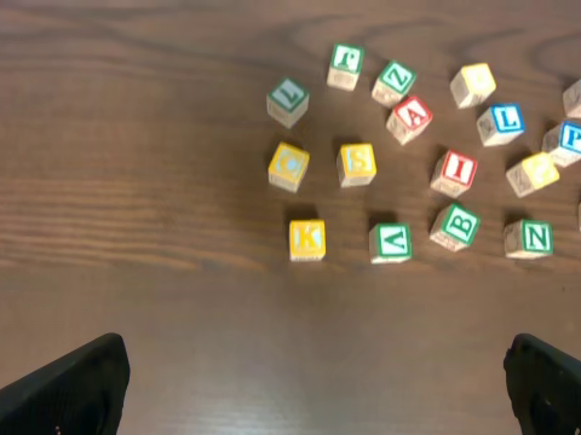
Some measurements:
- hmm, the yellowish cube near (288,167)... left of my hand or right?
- Left
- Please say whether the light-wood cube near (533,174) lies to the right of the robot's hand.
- Yes
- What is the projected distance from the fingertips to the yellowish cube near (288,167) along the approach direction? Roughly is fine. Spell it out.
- Twenty-seven centimetres
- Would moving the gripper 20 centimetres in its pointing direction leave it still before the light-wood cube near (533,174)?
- Yes
